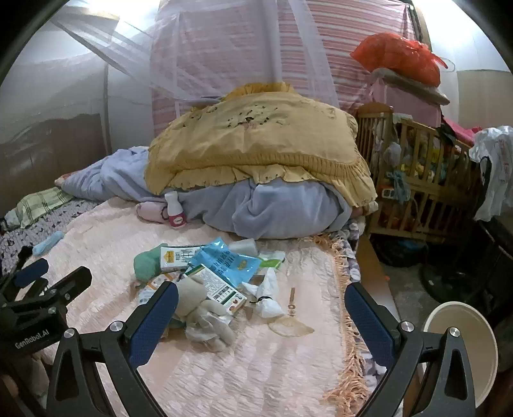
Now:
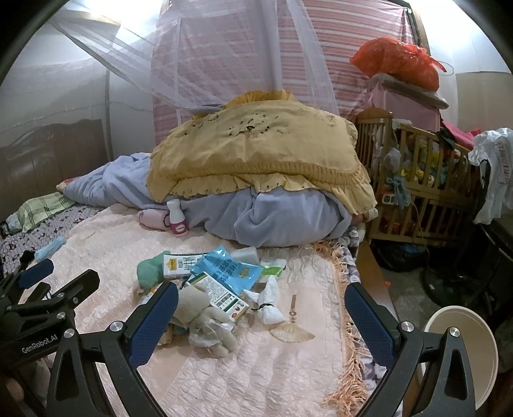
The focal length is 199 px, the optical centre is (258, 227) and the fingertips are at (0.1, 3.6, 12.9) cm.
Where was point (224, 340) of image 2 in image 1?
[221, 334]
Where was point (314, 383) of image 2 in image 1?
[313, 379]
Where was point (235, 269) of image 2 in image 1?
[233, 261]
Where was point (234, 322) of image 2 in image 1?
[232, 315]
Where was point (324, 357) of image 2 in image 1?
[323, 352]
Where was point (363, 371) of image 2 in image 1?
[363, 367]
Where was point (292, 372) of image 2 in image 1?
[291, 367]
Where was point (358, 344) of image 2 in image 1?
[358, 339]
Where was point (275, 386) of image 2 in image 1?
[273, 381]
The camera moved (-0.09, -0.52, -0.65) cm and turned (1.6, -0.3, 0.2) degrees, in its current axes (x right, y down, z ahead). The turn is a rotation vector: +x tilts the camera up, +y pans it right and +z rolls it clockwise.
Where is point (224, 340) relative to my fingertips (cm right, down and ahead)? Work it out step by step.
Same point in image 1: (221, 334)
Lens distortion: too large to triangulate
Depth by eye: about 24.7 cm
Right of the camera: about -4.9 cm
Down from the camera: about 16.1 cm
Offset = (right, down, depth) - fingertips = (-4.9, 16.1, 24.7) - (0.1, 3.6, 12.9) = (-5.0, 12.5, 11.8) cm
Between the fingers? no
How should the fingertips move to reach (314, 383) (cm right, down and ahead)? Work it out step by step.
Same point in image 1: (313, 379)
Lens distortion: too large to triangulate
Depth by eye: about 19.1 cm
Right of the camera: about 7.3 cm
Down from the camera: about 20.2 cm
Offset = (right, down, depth) - fingertips = (7.3, 20.2, 19.1) - (0.1, 3.6, 12.9) = (7.2, 16.6, 6.2) cm
Between the fingers? no
